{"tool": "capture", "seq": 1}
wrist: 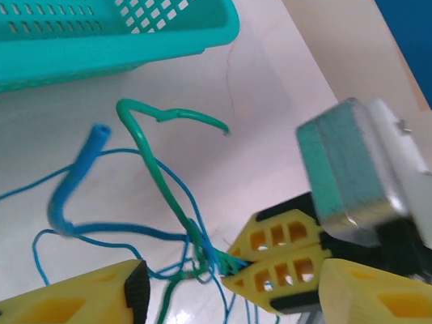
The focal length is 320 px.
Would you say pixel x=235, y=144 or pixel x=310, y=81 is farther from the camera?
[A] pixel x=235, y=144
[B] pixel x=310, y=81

B

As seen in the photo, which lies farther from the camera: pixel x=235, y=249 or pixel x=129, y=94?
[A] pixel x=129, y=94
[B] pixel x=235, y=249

A

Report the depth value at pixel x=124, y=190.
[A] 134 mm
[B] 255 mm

B

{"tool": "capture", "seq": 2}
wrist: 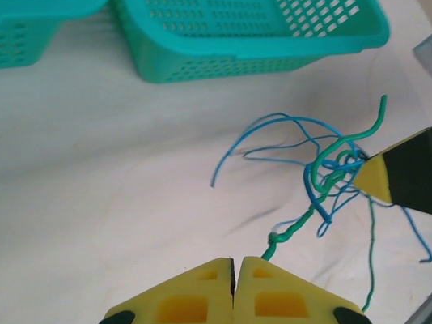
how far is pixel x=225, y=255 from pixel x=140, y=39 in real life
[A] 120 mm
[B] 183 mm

B

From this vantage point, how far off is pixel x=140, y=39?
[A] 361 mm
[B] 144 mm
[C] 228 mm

C

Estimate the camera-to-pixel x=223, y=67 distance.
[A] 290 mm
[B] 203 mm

A

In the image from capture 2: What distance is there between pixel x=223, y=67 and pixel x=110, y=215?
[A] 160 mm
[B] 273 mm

A

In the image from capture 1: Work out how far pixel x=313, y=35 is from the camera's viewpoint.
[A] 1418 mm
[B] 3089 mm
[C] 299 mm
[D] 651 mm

D

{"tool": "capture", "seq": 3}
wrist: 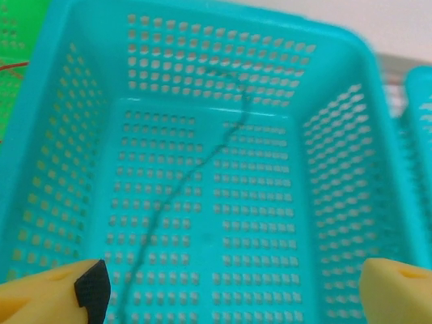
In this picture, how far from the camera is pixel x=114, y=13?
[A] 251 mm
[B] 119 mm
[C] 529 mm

A

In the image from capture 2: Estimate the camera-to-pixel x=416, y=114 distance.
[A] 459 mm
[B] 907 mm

A

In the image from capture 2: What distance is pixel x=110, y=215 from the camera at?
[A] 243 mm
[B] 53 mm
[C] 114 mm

A

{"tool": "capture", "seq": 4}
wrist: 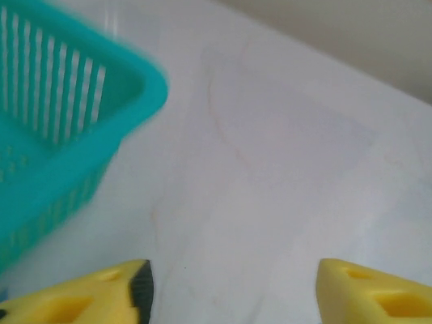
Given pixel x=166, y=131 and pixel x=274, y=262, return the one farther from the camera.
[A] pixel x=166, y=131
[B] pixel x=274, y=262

A

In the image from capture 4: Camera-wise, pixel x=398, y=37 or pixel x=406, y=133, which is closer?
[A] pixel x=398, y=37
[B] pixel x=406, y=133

B

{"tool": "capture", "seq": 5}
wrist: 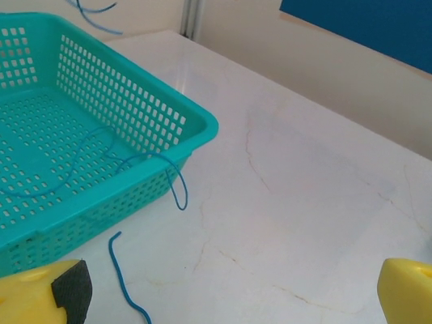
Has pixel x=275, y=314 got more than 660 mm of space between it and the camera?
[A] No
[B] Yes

A

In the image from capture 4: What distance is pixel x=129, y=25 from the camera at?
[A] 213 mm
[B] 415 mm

B

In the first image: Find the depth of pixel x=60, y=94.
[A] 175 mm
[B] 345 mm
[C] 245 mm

C

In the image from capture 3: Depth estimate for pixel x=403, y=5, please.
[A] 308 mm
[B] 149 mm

A

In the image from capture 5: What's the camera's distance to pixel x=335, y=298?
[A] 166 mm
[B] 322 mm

B

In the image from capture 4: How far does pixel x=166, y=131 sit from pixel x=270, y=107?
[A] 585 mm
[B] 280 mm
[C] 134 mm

C

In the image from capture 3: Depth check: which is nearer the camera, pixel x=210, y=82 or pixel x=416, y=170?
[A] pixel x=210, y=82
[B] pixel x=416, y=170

B

